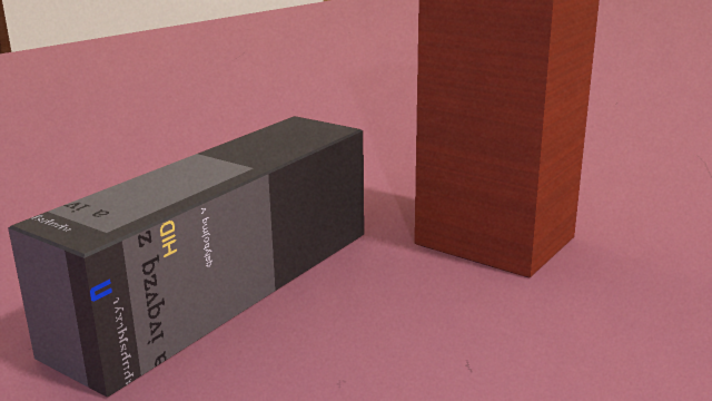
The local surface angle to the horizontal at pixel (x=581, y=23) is 90 deg.
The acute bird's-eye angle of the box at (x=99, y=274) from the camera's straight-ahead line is 35 deg.
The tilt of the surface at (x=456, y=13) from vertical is 0 deg.
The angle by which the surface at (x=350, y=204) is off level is 90 deg.
